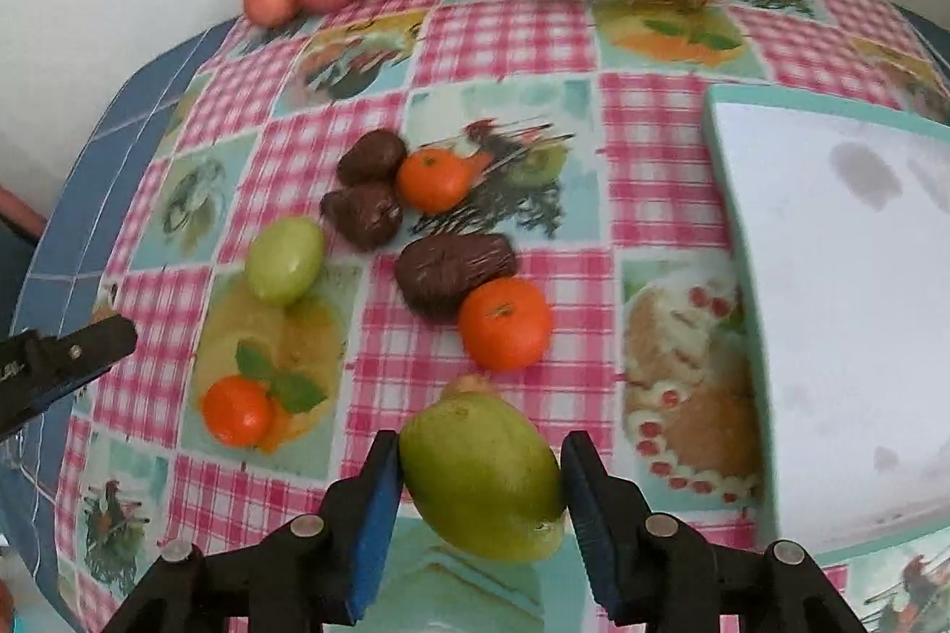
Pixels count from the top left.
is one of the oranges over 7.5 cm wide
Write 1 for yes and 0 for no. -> 0
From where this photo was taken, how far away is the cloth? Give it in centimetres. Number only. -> 25.6
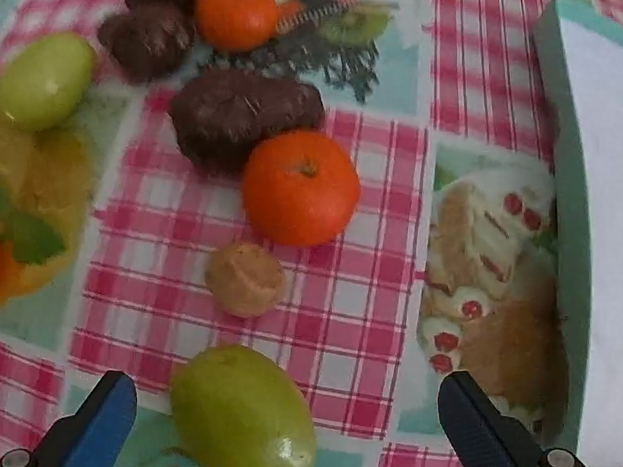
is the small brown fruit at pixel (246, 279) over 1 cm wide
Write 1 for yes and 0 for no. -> 1
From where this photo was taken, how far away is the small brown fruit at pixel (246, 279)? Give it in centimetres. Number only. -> 12.3
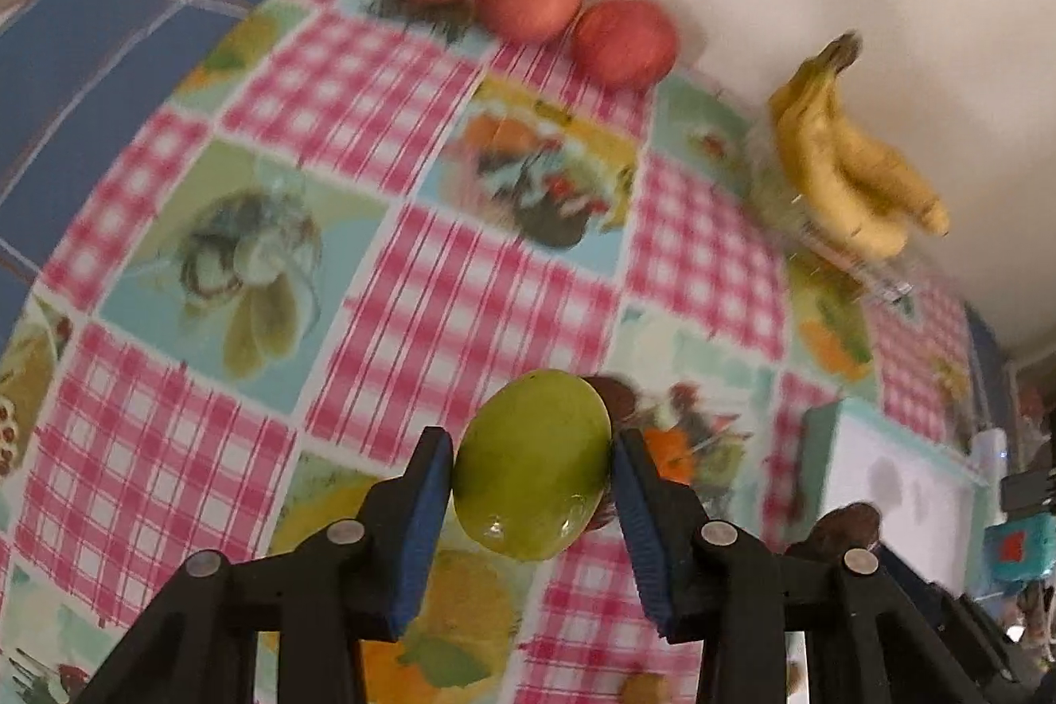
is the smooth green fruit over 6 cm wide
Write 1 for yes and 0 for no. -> 0
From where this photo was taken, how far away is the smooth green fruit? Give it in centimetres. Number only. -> 10.4
